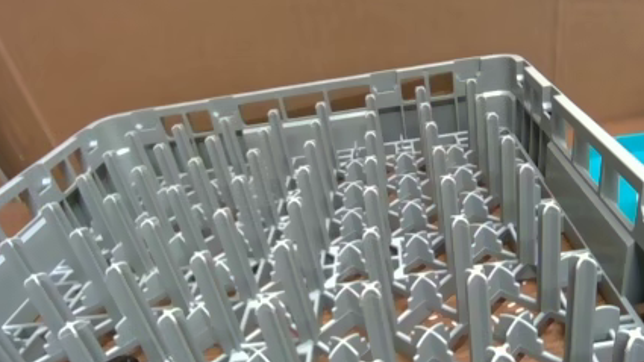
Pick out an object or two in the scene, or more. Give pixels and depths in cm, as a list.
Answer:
- cardboard wall (355, 12): 55.4 cm

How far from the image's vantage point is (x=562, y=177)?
15.07 inches

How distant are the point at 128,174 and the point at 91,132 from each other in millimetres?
57

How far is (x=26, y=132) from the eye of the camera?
68.1cm

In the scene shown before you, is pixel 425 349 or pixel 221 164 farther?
pixel 221 164

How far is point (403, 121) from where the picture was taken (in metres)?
0.564

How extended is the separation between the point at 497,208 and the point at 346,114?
0.214 metres

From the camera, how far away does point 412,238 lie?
38.2cm

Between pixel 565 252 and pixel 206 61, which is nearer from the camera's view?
pixel 565 252

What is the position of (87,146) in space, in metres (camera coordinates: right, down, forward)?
(-0.248, -0.036, 0.562)

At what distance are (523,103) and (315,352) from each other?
315 millimetres

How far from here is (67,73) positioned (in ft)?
2.089

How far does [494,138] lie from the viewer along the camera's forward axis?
0.434 m

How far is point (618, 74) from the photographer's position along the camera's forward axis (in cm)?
54.2

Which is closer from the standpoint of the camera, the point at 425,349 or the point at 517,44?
the point at 425,349

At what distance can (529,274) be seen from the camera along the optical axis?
340 millimetres

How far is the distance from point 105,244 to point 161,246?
0.156 metres

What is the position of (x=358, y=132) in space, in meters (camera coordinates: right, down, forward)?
(0.043, -0.055, 0.565)
